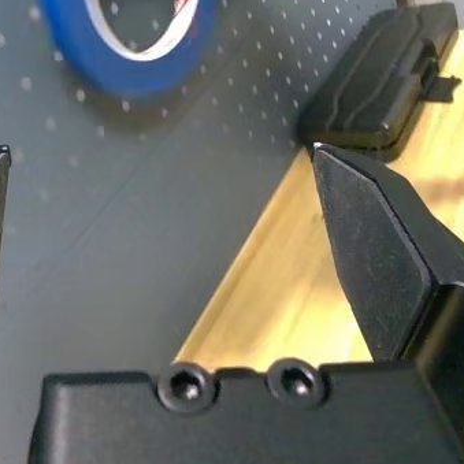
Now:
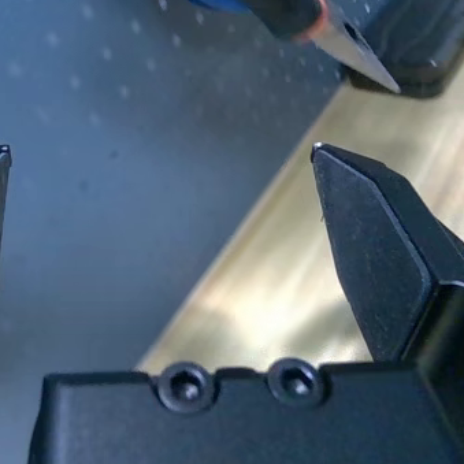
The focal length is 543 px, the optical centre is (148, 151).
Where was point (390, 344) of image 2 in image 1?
on the gripper
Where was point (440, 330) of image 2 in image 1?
on the gripper
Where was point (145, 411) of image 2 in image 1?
on the gripper
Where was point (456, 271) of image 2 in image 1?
on the gripper
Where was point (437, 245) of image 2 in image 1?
on the gripper
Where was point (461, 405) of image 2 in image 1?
on the gripper
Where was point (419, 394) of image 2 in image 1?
on the gripper
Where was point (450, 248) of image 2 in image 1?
on the gripper
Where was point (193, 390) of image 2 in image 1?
on the gripper
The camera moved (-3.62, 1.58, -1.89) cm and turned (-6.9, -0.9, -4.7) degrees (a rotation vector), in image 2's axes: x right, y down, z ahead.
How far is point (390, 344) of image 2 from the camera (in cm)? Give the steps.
Match in image 1: it moves with the camera, so can't triangulate
Depth by eye ≈ 9.4 cm
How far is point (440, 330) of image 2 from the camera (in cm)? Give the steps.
Match in image 1: it moves with the camera, so can't triangulate
Depth by eye ≈ 8.6 cm
